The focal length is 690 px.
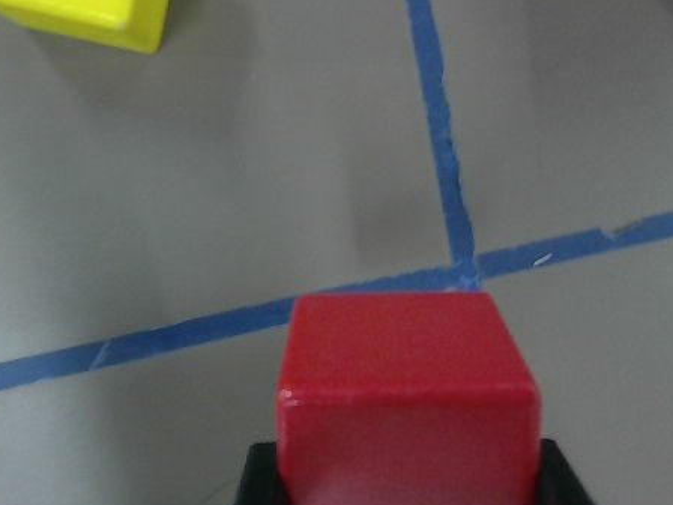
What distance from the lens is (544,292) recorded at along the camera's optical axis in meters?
0.239

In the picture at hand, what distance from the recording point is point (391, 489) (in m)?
0.136

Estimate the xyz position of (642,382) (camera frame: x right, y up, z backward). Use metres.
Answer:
(0.107, -0.045, -0.243)

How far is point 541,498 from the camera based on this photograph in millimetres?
142

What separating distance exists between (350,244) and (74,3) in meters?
0.110

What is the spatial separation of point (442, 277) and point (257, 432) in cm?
8.3

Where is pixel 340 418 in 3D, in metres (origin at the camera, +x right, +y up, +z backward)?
(0.001, -0.031, -0.132)

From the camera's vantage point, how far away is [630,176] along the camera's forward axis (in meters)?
0.236

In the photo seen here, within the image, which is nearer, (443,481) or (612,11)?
(443,481)

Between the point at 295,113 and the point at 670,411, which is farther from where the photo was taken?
the point at 670,411

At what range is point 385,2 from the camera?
222mm

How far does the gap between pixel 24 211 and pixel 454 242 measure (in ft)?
0.472

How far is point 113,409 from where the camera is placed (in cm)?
24.2

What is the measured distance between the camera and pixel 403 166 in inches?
9.06

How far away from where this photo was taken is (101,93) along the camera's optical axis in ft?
0.739

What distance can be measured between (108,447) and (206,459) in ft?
0.111

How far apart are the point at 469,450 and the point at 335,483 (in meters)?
0.026

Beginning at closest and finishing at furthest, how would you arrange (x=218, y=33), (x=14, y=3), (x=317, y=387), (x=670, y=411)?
(x=317, y=387) → (x=14, y=3) → (x=218, y=33) → (x=670, y=411)

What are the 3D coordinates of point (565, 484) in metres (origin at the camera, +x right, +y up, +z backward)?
(0.044, -0.045, -0.135)

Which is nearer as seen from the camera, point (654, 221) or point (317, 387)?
point (317, 387)

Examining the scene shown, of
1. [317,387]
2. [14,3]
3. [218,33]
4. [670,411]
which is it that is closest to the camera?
[317,387]

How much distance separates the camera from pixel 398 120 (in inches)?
8.97

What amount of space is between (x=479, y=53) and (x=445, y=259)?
7.0 cm
